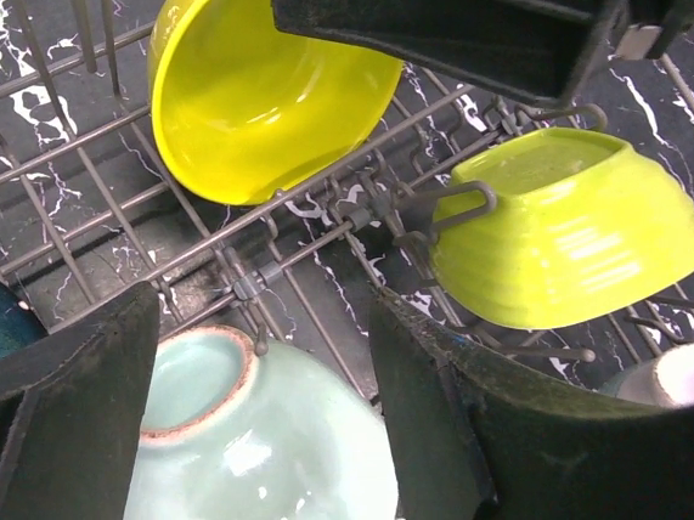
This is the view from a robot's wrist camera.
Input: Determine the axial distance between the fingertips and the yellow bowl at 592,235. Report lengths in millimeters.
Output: 42 mm.
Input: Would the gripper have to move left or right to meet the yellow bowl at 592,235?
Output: Right.
